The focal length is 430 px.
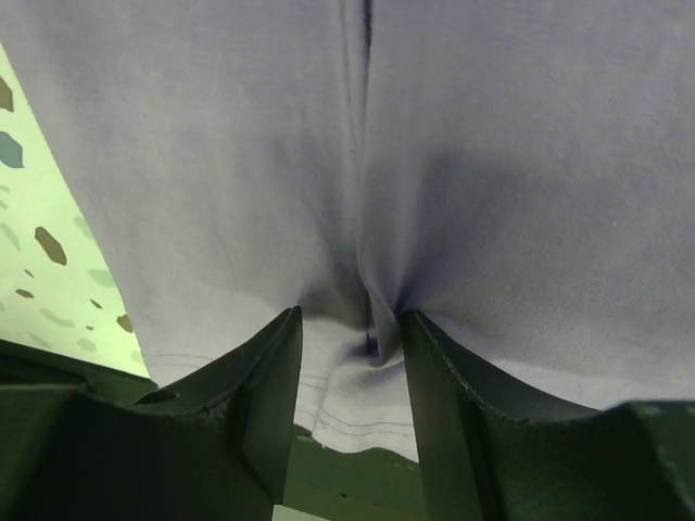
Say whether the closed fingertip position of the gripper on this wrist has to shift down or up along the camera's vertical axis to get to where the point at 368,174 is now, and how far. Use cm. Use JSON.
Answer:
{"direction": "up", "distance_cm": 4.4}

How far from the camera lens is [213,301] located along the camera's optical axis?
0.168m

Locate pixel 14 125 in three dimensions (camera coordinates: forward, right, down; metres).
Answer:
(0.142, -0.115, -0.048)

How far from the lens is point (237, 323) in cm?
17.1

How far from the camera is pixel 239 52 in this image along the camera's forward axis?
0.106 meters

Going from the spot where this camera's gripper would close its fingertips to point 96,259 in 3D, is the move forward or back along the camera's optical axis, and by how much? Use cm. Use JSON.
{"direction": "forward", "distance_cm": 2.9}

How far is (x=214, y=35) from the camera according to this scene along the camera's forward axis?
0.104 m

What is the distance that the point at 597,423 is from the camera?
0.122 ft

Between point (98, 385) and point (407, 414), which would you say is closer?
point (407, 414)

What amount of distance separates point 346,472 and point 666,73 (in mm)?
224

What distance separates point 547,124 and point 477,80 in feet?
0.065

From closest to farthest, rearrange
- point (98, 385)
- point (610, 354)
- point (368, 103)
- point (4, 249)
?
point (368, 103) < point (610, 354) < point (4, 249) < point (98, 385)

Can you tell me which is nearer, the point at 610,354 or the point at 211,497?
the point at 211,497

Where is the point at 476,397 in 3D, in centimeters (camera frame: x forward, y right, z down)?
(7.3, 2.1, 2.2)

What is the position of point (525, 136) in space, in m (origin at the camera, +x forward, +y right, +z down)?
(0.104, 0.041, -0.032)

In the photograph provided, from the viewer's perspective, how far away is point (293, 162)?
4.87 inches

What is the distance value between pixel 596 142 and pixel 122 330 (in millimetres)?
214

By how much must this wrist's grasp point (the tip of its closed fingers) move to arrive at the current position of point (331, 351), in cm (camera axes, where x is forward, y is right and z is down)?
(1.8, -0.8, 1.5)

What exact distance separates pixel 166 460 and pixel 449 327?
0.109 meters

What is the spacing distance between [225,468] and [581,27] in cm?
10.5

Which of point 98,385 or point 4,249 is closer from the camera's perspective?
point 4,249

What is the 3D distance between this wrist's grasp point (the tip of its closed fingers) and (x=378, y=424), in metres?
0.059

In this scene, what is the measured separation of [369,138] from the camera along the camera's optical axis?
0.113 m

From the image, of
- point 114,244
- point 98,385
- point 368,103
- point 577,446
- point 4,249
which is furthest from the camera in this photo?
point 98,385

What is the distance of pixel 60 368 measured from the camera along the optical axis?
0.258 m

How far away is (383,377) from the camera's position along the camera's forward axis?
0.167 meters

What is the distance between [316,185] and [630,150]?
8.1 cm
